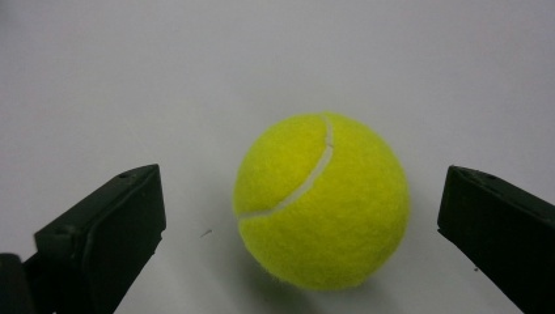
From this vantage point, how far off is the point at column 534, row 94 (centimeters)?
17.9 cm
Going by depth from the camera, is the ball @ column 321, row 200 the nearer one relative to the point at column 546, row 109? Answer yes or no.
yes
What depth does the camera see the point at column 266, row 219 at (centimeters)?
8.9 cm
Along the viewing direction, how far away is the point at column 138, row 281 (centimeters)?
13.2 cm
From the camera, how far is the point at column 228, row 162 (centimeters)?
15.9 cm
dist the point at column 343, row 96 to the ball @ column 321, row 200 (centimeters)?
11.3 cm
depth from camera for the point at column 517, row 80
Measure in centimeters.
18.4 cm
